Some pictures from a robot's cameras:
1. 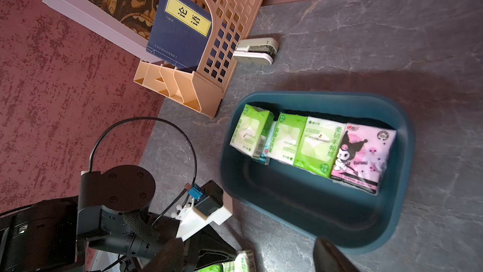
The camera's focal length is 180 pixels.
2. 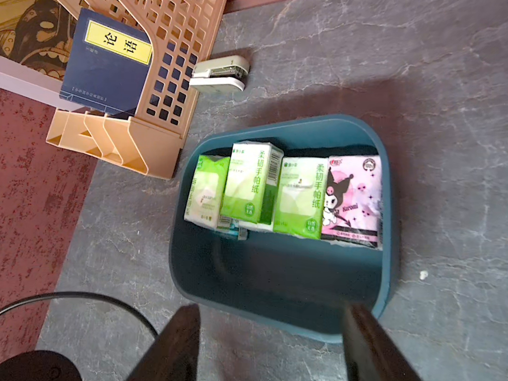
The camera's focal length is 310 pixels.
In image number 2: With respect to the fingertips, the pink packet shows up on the right side of the frame.
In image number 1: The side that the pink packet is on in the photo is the right.
